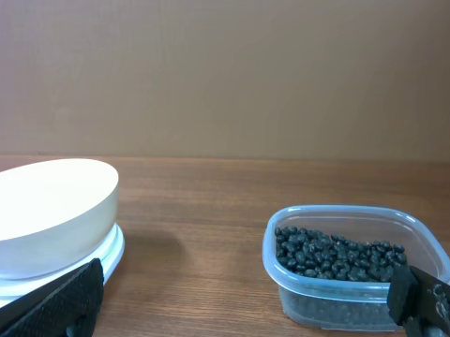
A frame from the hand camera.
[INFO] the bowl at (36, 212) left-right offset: 271 millimeters left
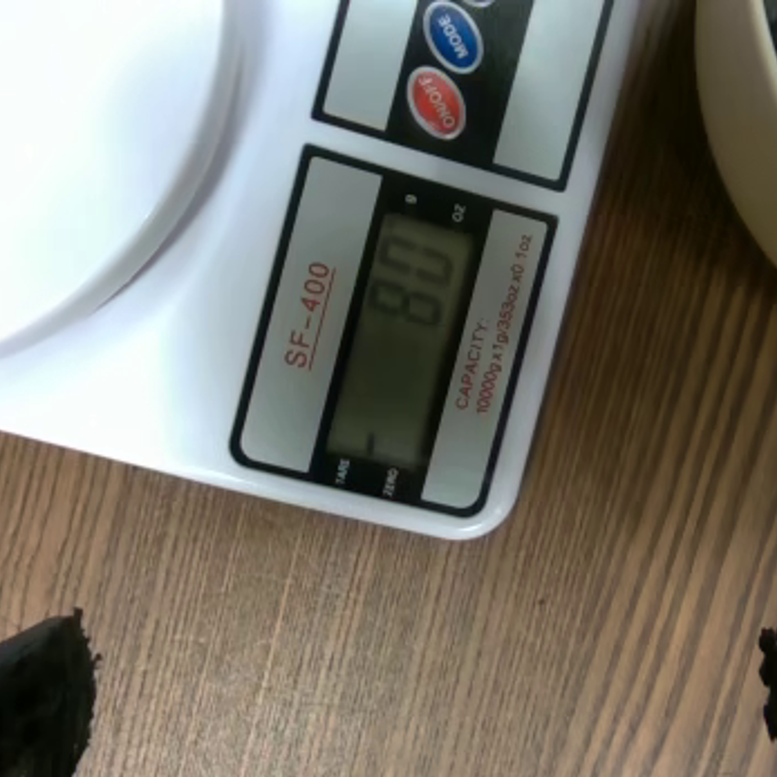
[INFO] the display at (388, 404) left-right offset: 12 millimeters left
